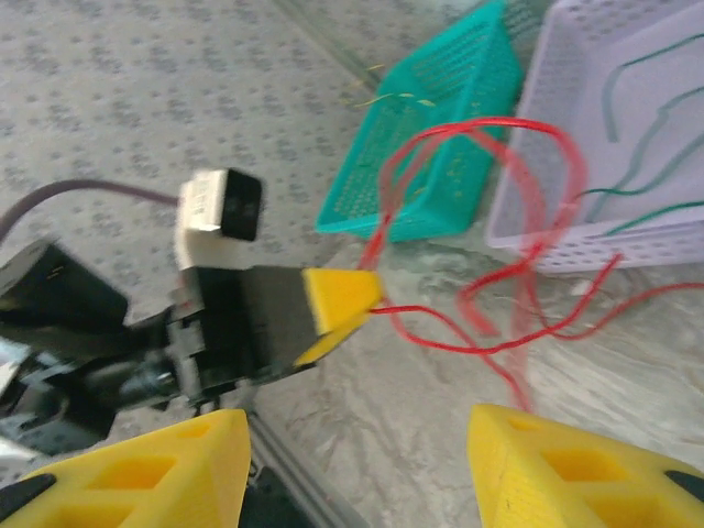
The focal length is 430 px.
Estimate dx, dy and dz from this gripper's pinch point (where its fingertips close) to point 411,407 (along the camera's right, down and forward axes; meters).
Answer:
(0.064, 0.124, 0.385)

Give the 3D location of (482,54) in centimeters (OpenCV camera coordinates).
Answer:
(16.0, -26.1, 52.9)

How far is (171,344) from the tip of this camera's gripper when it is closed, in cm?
18.8

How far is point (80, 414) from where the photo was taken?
0.267 metres

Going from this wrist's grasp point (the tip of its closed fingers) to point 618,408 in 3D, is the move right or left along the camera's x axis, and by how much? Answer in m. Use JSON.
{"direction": "right", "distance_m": 0.197}

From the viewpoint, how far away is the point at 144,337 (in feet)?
0.847

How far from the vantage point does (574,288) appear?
395 millimetres

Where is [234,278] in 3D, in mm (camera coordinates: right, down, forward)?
(-66, 8, 238)

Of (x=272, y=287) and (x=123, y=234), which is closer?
(x=272, y=287)

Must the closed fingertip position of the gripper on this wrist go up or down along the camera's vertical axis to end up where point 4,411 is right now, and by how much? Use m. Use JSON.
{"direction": "down", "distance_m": 0.056}

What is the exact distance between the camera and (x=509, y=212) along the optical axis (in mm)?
412

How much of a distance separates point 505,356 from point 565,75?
33.5 cm

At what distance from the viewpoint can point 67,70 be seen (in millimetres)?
663

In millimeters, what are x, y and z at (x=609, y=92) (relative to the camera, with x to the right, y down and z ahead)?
(286, -191, 474)

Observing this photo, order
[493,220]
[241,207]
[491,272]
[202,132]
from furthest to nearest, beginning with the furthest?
1. [202,132]
2. [491,272]
3. [493,220]
4. [241,207]

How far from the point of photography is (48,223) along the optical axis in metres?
0.663

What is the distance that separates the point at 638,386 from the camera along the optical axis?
0.316m

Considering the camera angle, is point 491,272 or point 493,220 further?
point 491,272

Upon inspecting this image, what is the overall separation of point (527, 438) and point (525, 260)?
382 mm

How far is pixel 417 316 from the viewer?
54.7 centimetres

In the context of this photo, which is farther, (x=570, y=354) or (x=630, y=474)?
(x=570, y=354)

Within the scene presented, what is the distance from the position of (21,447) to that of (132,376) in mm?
107

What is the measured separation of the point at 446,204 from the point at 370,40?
19.38 inches

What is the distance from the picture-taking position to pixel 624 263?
1.174 feet

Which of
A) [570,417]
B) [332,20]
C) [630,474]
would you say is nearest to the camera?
[630,474]

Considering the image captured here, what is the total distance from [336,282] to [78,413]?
0.189 metres

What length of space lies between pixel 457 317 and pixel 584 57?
353 millimetres
